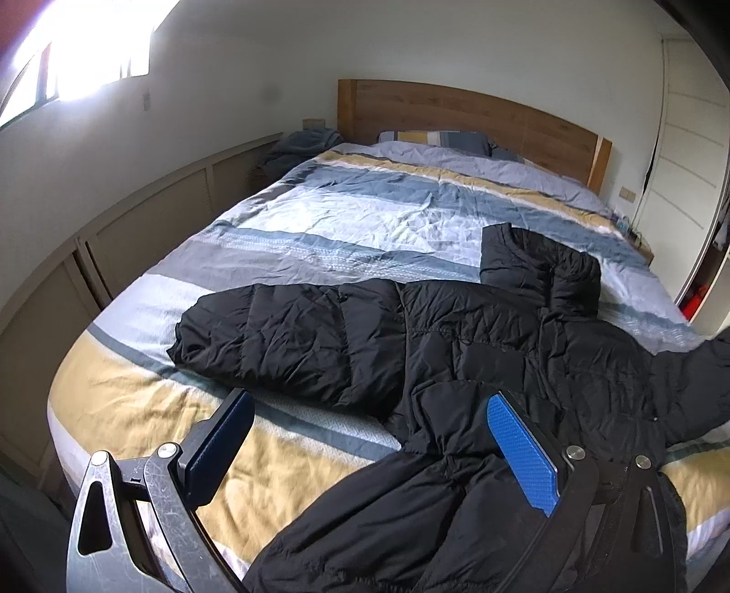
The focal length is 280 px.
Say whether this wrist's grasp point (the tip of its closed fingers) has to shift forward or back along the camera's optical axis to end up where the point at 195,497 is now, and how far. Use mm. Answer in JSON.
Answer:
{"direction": "back", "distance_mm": 74}

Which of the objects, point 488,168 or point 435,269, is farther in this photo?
point 488,168

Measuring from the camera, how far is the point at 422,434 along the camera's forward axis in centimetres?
27.5

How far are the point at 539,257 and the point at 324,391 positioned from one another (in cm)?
56.5

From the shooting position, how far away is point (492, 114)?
4.244ft

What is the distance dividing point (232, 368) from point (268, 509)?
0.567 feet

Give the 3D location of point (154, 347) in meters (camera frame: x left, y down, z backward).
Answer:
(0.361, 0.062, -0.365)

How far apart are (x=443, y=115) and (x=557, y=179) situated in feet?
2.56

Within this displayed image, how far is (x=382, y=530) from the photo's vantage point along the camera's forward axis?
19.4 centimetres

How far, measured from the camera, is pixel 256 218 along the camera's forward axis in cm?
72.6

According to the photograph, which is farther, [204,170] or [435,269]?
[204,170]

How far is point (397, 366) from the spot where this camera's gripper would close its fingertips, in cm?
22.1

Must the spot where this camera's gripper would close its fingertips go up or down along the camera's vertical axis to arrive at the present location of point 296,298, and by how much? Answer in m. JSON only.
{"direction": "up", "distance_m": 0.053}

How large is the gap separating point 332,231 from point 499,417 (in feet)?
2.13

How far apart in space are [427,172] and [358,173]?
336 millimetres

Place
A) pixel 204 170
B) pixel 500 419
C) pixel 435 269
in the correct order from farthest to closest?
pixel 204 170
pixel 435 269
pixel 500 419

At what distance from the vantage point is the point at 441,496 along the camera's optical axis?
22.1 centimetres

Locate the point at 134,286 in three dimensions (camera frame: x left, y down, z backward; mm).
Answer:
(542, -56, -475)

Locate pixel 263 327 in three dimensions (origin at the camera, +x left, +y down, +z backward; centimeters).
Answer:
(14.0, 2.3, -34.8)

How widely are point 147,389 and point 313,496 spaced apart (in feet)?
0.94

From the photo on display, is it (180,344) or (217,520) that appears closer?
(217,520)

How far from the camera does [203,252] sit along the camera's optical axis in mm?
575

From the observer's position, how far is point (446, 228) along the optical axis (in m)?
0.74

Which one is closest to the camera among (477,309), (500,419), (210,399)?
(500,419)

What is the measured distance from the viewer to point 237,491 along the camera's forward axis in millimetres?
253

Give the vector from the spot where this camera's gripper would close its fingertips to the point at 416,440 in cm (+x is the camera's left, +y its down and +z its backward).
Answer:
(-4.9, 10.2, -14.2)

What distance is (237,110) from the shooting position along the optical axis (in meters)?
1.17
